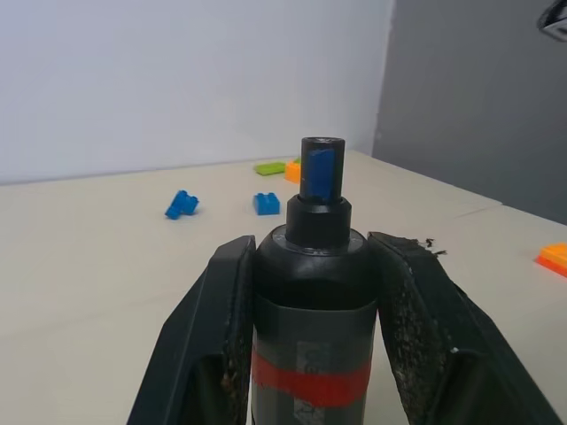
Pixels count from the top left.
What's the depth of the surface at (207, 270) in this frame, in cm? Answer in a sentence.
The depth of the surface at (207, 270) is 7.6 centimetres.

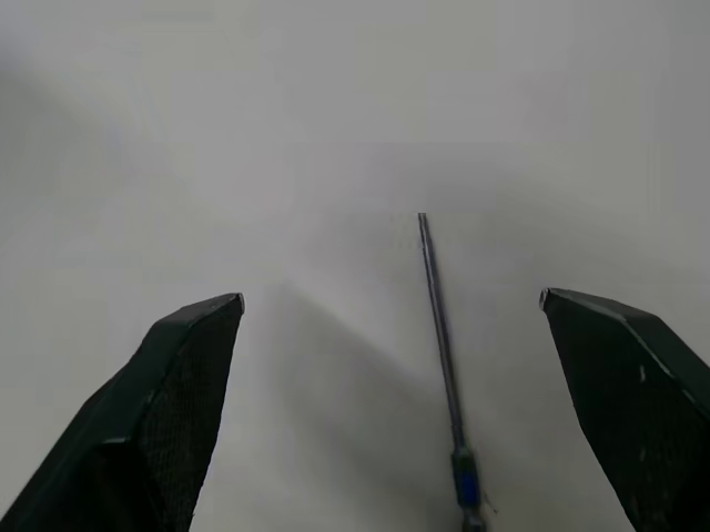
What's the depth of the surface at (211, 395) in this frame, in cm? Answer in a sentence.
The depth of the surface at (211, 395) is 8.0 centimetres.

